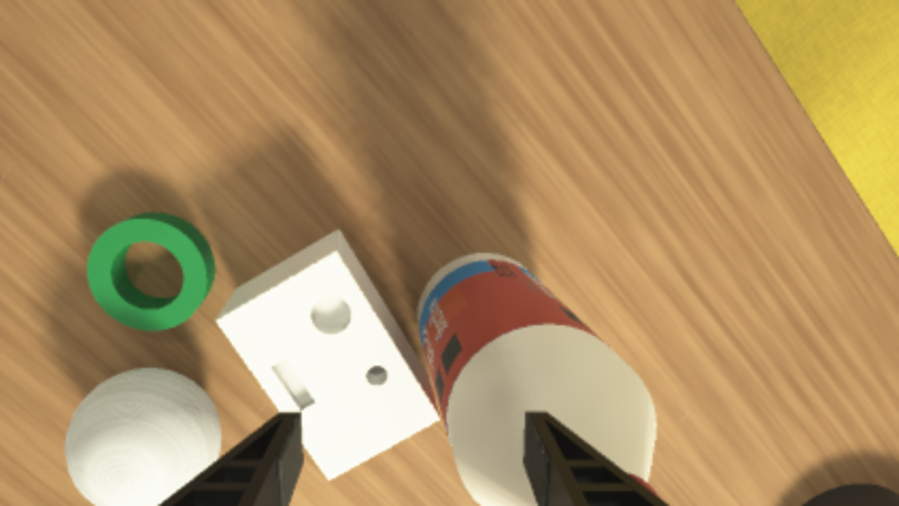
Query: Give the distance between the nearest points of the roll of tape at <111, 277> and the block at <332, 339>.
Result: Approximately 1 cm
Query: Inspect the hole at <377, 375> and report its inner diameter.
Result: Approximately 1 cm
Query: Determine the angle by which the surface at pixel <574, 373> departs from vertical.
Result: Approximately 29 degrees
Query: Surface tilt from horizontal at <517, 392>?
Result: Approximately 61 degrees
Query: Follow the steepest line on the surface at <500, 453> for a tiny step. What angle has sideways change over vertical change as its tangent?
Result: Approximately 29 degrees
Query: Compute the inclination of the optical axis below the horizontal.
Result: Approximately 75 degrees
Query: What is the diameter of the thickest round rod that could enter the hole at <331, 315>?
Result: Approximately 2 cm
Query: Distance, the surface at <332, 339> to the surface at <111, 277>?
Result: Approximately 11 cm
